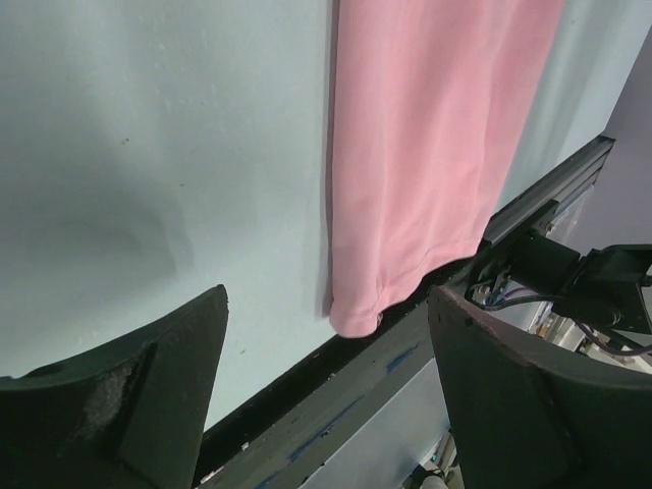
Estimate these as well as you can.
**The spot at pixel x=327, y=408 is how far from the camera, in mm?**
313

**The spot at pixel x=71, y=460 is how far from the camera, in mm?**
64

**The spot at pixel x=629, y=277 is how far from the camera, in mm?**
372

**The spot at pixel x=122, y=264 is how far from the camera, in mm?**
136

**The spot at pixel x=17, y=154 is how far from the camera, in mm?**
99

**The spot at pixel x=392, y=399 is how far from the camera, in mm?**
420

